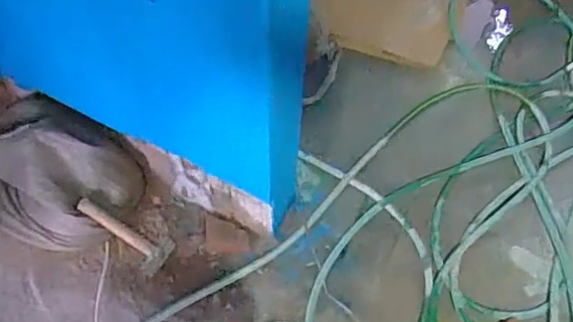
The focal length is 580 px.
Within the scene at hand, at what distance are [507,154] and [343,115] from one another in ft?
1.949

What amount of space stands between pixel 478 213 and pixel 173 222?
2.618 ft

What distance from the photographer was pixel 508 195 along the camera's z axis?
1.581 m

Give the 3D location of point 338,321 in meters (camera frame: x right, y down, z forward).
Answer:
(0.125, 0.386, 1.393)

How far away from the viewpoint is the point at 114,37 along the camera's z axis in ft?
4.220

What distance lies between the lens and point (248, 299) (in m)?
1.413

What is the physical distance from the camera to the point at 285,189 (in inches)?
52.31

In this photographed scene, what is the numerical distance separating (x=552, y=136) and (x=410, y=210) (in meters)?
0.511

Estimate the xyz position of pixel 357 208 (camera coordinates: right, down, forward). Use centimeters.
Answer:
(18.9, 12.7, 154.1)

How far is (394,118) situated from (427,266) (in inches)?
28.63

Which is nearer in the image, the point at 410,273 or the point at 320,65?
the point at 410,273

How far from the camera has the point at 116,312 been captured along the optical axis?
1.356 m

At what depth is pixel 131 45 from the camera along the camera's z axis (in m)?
1.295

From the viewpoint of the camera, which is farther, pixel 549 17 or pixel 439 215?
pixel 549 17

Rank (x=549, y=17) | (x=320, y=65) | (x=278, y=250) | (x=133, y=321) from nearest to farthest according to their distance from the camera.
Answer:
(x=133, y=321)
(x=278, y=250)
(x=320, y=65)
(x=549, y=17)

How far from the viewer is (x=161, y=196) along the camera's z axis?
4.869 feet

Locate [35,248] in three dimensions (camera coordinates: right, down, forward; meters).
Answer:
(-0.616, 0.214, 1.422)

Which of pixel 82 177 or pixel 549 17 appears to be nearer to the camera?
pixel 82 177

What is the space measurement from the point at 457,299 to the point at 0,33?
1.246 metres

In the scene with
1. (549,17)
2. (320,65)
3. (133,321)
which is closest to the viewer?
(133,321)

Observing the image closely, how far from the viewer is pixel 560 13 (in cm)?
199.3

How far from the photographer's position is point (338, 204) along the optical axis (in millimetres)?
1540

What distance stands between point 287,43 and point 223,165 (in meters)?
0.355
